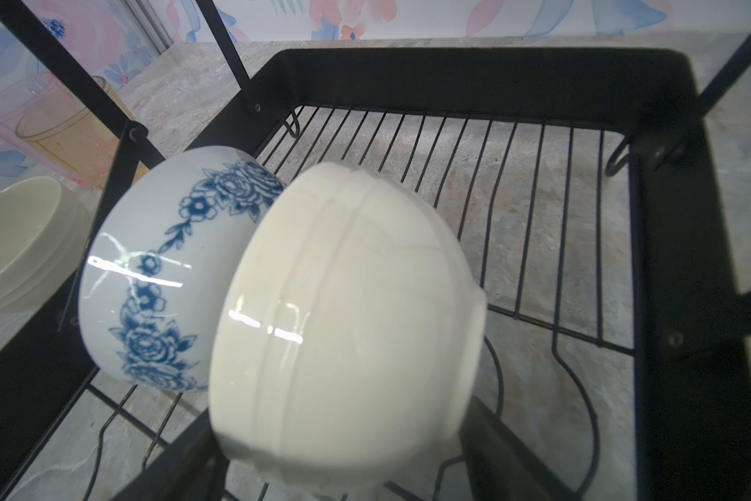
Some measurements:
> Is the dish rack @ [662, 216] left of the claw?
No
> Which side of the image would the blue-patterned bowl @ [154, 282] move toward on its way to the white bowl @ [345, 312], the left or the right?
Right
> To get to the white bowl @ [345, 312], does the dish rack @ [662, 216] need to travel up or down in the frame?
Down
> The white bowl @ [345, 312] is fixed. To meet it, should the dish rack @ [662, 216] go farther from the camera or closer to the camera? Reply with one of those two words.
Closer
